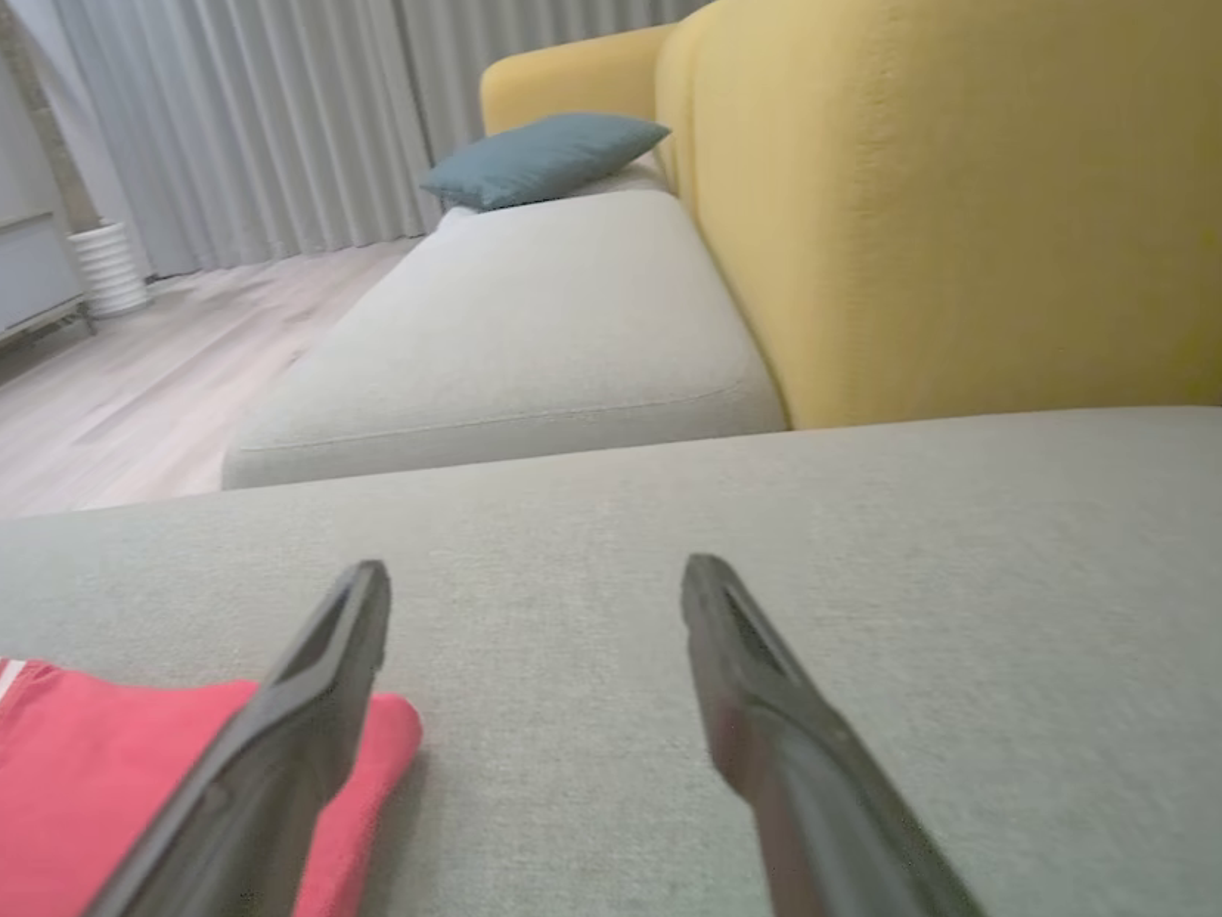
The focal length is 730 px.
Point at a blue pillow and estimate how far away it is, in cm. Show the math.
Position in the image: (554, 155)
Edges: (436, 195), (656, 124)
Apparent size = sqrt((656 - 436)^2 + (195 - 124)^2) = 231 px
Physical size: about 54.2 cm
Depth = focal length * physical size / apparent size = 730 * 54.2 / 231 = 171.3 cm
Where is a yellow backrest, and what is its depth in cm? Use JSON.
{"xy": [986, 114], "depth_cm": 44.9}
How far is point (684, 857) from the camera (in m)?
0.227
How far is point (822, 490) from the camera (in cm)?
39.1
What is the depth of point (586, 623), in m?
0.320
